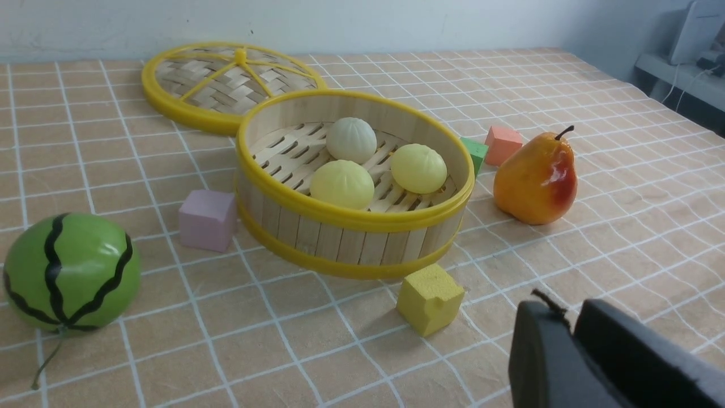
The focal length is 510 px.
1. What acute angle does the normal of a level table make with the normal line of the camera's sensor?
approximately 55 degrees
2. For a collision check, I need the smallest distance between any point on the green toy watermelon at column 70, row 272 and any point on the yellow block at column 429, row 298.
approximately 0.183 m
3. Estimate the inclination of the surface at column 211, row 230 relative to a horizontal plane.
approximately 86 degrees
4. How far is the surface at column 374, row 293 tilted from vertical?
approximately 90 degrees
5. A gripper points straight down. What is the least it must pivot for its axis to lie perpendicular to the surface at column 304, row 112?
approximately 86 degrees
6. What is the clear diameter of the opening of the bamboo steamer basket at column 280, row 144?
approximately 0.209 m
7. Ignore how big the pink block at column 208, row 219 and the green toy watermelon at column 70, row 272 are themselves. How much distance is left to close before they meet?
approximately 0.069 m
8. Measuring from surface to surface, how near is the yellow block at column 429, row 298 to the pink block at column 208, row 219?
approximately 0.141 m
